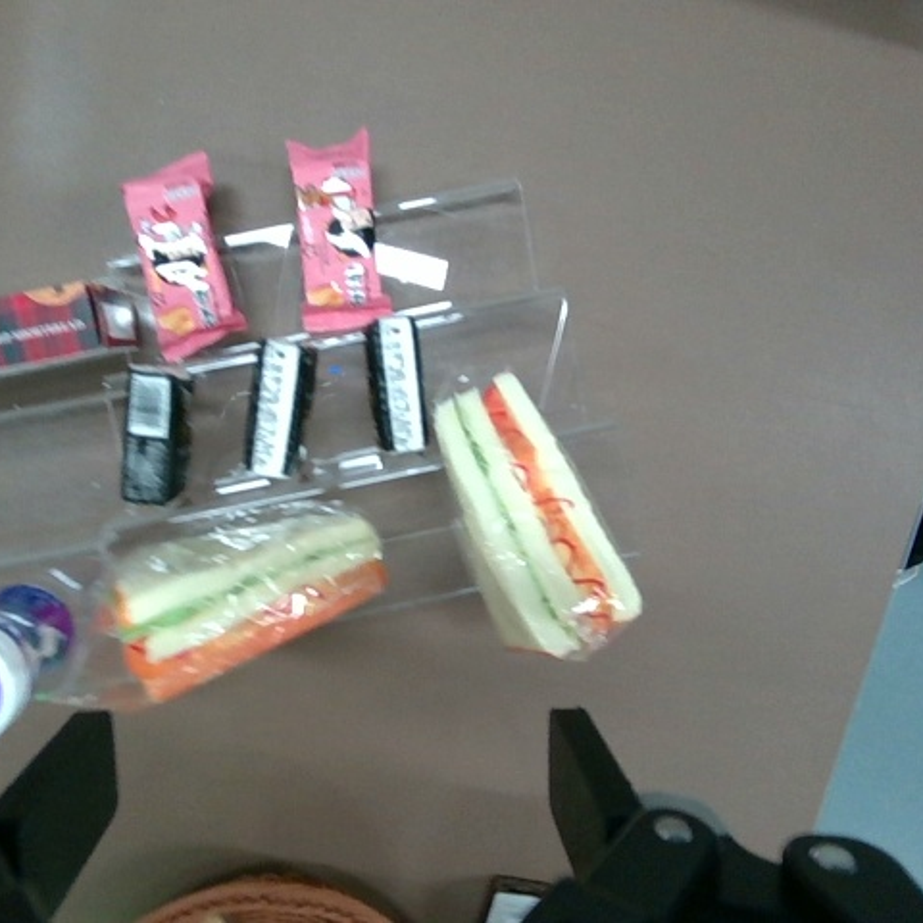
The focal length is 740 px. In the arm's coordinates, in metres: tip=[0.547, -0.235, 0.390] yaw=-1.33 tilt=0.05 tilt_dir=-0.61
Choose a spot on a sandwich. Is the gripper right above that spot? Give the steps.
Sandwich: pixel (558, 587)
Where the gripper would land: (352, 522)
Offset right in the image ≈ 0.088 m
Offset up in the image ≈ -0.016 m
Image right, in the arm's axes = (cos(yaw), sin(yaw)) = (cos(-1.33), sin(-1.33)) = (0.238, -0.971)
Image up, in the arm's axes = (-sin(yaw), cos(yaw)) = (0.971, 0.238)
Move = offset right × image right + offset up × image up = 0.088 × (0.238, -0.971) + (-0.016) × (0.971, 0.238) = (0.005, -0.089) m
Target = tip + move = (0.547, -0.235) + (0.005, -0.089) = (0.552, -0.324) m
Length of the move = √(0.005² + (-0.089)²) = 0.089 m
Lined up (within 0.02 m)? 0.089 ≥ 0.02, so no
